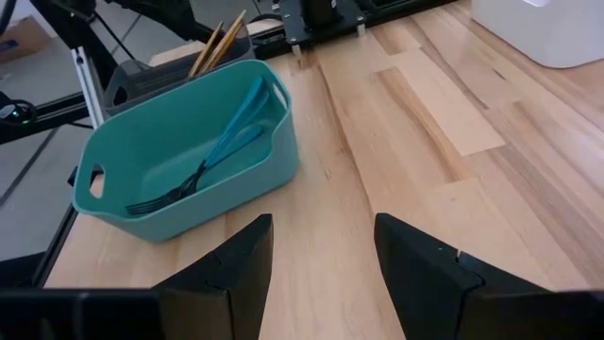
How far in front of the tool tip does the teal tray at (189, 212) sit along the approach axis, ignoring sideways offset?
A) 28 cm
B) 15 cm
=> B) 15 cm
Check: the teal tray at (189, 212) lies to the left of the end effector?
A) No
B) Yes
=> B) Yes
